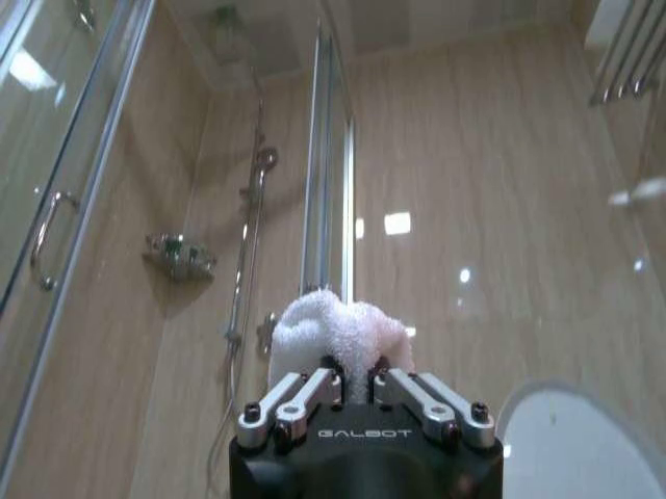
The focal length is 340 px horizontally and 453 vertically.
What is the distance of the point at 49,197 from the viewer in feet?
2.200

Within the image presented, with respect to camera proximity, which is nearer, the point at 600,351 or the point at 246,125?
the point at 600,351

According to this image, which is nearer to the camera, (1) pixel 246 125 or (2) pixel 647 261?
(2) pixel 647 261

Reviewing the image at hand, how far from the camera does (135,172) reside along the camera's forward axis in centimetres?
145.2

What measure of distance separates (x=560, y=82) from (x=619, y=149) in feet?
1.178

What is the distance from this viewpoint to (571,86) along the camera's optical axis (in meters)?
1.550

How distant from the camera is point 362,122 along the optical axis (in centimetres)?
173.6

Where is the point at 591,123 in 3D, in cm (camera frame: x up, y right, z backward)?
(42.0, 111.8, -146.6)

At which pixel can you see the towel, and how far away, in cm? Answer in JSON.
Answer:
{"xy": [339, 329], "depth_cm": 22.1}

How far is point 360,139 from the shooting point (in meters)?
1.701

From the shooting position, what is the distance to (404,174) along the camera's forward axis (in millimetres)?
1579

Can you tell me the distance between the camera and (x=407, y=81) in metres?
1.769

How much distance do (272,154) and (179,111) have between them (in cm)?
51.0

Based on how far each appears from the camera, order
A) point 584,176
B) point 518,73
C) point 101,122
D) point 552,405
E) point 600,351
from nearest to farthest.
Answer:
1. point 101,122
2. point 552,405
3. point 600,351
4. point 584,176
5. point 518,73

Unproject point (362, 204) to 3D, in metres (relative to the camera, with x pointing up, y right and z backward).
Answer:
(0.167, 0.129, -1.569)

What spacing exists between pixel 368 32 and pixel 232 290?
120.3 cm

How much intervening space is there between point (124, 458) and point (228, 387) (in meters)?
0.424

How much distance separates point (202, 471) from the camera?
1.275 m
